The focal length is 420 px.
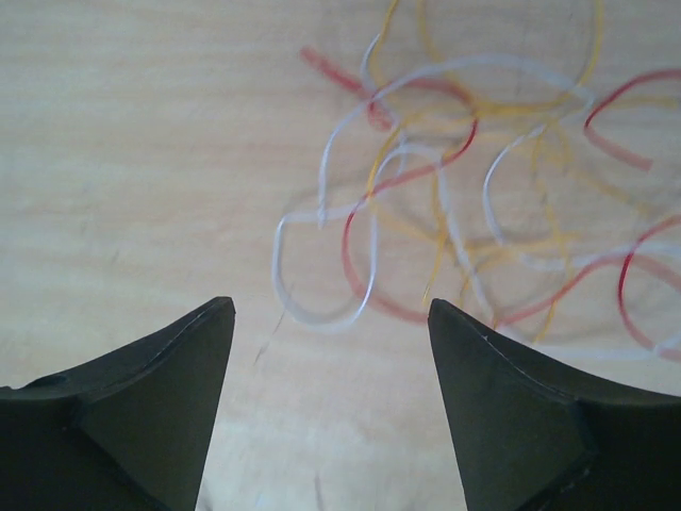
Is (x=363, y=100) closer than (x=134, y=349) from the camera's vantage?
No

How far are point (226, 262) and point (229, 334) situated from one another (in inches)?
5.20

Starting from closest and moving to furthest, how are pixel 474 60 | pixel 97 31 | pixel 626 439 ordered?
pixel 626 439 → pixel 474 60 → pixel 97 31

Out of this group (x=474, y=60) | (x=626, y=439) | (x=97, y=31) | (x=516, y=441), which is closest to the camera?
(x=626, y=439)

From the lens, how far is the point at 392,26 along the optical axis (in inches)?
9.32

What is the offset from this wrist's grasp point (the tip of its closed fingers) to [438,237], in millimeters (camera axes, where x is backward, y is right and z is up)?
(-99, 63, 28)

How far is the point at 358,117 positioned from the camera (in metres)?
0.246

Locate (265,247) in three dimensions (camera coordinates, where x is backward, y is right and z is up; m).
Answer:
(-0.264, -0.048, 0.005)

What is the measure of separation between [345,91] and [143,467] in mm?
218

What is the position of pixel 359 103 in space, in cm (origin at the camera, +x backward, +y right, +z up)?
(-24.5, 1.0, 8.9)

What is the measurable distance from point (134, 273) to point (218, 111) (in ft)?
0.396

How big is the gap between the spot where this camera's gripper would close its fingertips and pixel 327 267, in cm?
11.2

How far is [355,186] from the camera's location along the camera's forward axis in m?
0.251

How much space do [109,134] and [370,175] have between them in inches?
6.78

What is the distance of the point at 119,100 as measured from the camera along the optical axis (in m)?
0.266

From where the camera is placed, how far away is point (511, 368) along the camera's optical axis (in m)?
0.085

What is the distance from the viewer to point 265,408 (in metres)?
0.277

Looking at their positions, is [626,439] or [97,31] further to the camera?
[97,31]

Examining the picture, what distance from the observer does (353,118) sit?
9.70 inches

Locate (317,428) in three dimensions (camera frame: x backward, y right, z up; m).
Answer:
(-0.274, -0.016, -0.114)

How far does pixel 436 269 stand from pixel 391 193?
0.053m

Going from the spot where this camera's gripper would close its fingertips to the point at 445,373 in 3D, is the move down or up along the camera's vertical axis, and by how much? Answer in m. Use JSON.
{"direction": "down", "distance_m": 0.018}

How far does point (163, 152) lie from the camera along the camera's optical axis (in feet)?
0.872

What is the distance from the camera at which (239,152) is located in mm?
259

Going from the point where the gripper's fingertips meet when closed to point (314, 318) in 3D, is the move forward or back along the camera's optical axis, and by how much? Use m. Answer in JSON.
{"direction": "forward", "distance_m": 0.116}

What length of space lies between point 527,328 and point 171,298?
8.90 inches

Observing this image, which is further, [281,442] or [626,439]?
[281,442]
